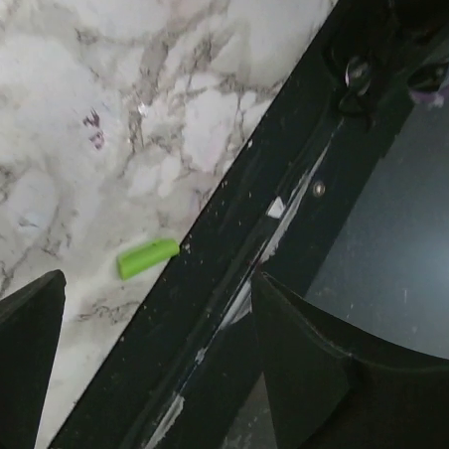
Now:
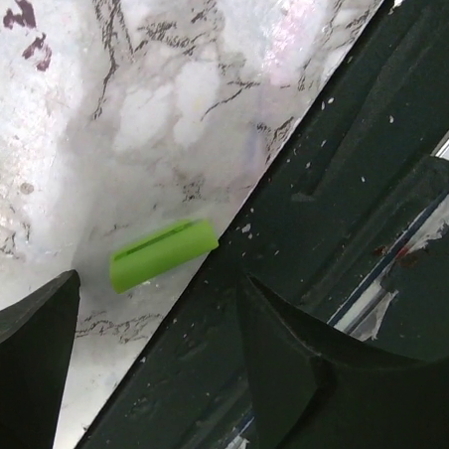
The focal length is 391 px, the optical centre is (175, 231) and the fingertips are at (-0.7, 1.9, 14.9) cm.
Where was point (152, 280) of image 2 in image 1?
[137, 276]
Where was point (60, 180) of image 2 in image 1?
[94, 210]
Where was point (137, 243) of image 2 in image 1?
[131, 252]
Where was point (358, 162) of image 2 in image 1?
[237, 214]
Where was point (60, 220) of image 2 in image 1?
[90, 234]
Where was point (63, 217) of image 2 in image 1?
[92, 232]
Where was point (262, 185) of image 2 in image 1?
[196, 223]
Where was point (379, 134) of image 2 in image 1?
[245, 201]
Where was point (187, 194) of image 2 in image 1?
[160, 224]
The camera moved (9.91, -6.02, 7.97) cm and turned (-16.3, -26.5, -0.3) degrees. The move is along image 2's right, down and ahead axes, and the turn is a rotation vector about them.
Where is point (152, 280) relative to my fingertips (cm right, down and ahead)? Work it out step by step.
In image 1: (137, 276)
Lens distortion: small
Corrected for the turn = (137, 276) rotated by (16.3, 26.5, 0.3) degrees = (327, 161)
Parallax in x = 327 - 152 = 175 px
Pixels from centre = 327 - 175 = 152 px
Depth = (focal length · move right - pixels from centre · move ahead) / parallax = (391 · 9.91 - 152 · 7.97) / 175 = (3874.81 - 1211.44) / 175 = 2663.37 / 175 = 15.2 cm
Right of the camera = (x - centre x) · depth / focal length = (152 - 175) · 15.2 / 391 = -0.9 cm
Down from the camera = (y - centre y) · depth / focal length = (280 - 231) · 15.2 / 391 = 1.9 cm
From the fingertips = (right, down, depth) - fingertips = (-0.9, 1.9, 15.2) - (-0.7, 1.9, 14.9) = (-0.2, 0.0, 0.3) cm
Between the fingers? yes
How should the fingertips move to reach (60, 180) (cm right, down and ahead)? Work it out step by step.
In image 1: (94, 210)
Lens distortion: small
Corrected for the turn = (94, 210) rotated by (16.3, 26.5, 0.3) degrees = (281, 90)
Parallax in x = 281 - 60 = 221 px
Pixels from centre = 281 - 175 = 106 px
Depth = (focal length · move right - pixels from centre · move ahead) / parallax = (391 · 9.91 - 106 · 7.97) / 221 = (3874.81 - 844.82) / 221 = 3029.99 / 221 = 13.7 cm
Right of the camera = (x - centre x) · depth / focal length = (60 - 175) · 13.7 / 391 = -4.0 cm
Down from the camera = (y - centre y) · depth / focal length = (180 - 231) · 13.7 / 391 = -1.8 cm
From the fingertips = (right, down, depth) - fingertips = (-4.0, -1.8, 13.7) - (-0.7, 1.9, 14.9) = (-3.3, -3.7, -1.2) cm
Between the fingers? no
